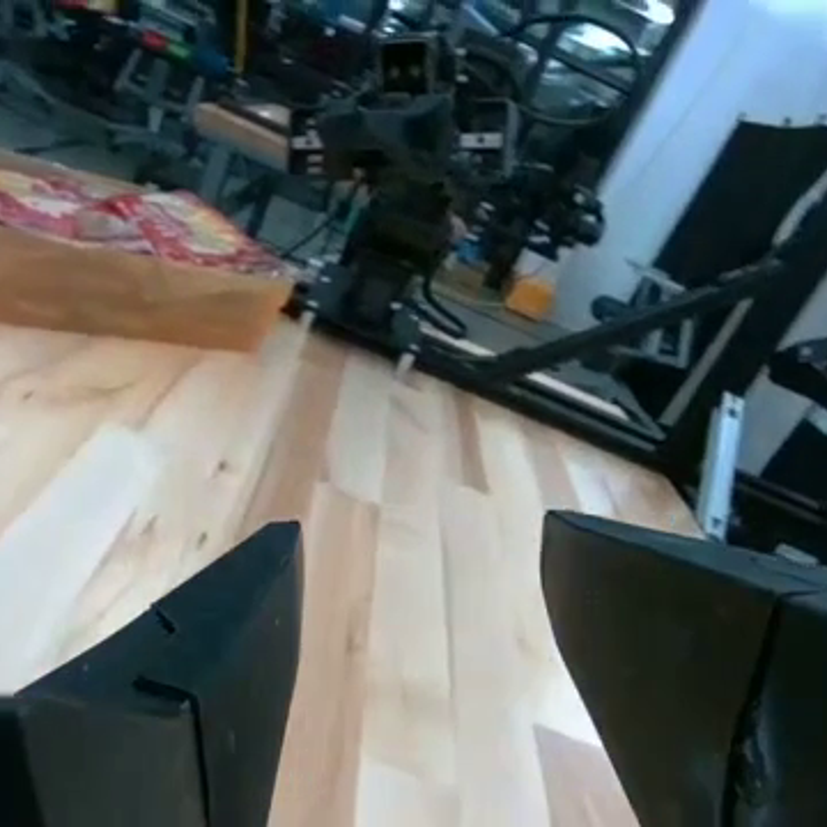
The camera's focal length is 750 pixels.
From the jaws, how far left or right is the basket at pixel (88, 272), in cm? Number only. Use signs: + is right.

-18.8

How far ahead of the fingertips, in the direction they point, is the basket at pixel (88, 272), in cm? Number only.

40.7

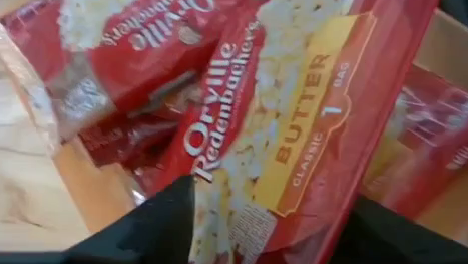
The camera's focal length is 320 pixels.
From the jaws, how far left or right is the topmost bag at pixel (302, 142), in cm? Number only. Use signs: + is right.

0.9

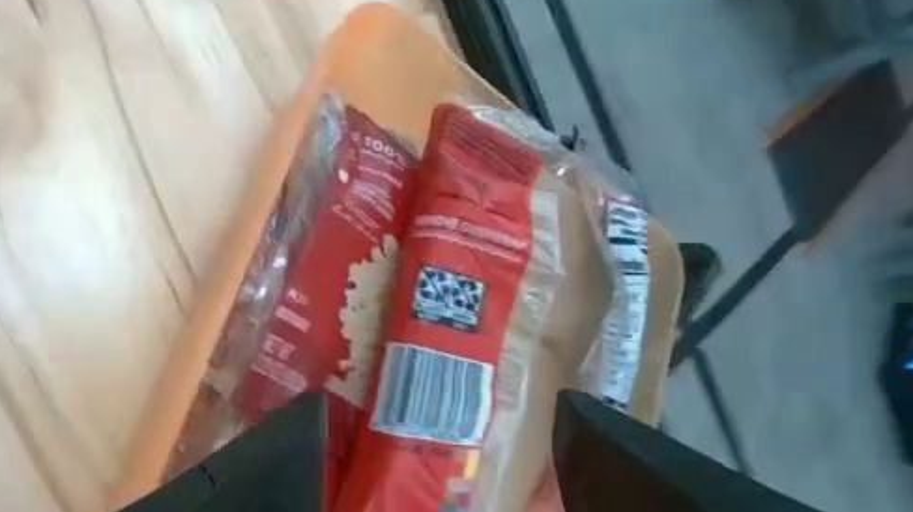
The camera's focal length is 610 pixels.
From the jaws, how far left or right is the orange basket at pixel (376, 34), in cm? Number only. Use signs: + is right.

-1.3

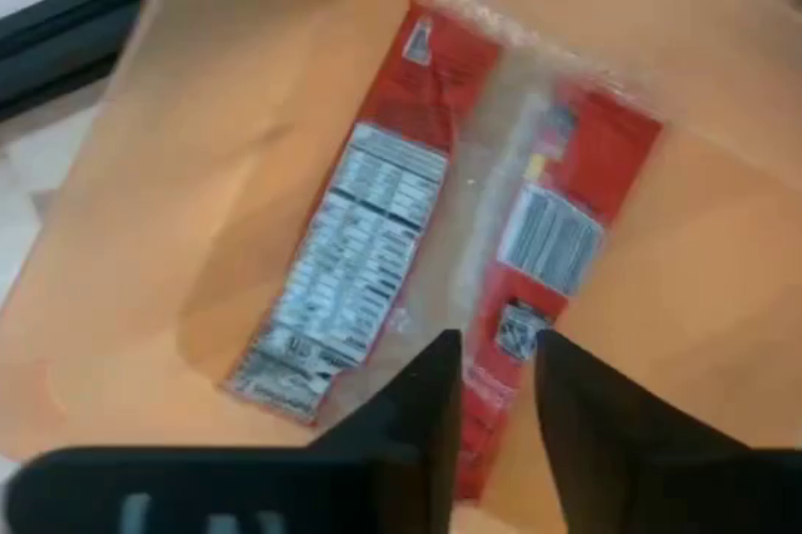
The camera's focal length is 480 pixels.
From the jaws, how far left or right is the orange basket at pixel (719, 296), in cm? Number only. Positive means right.

9.1

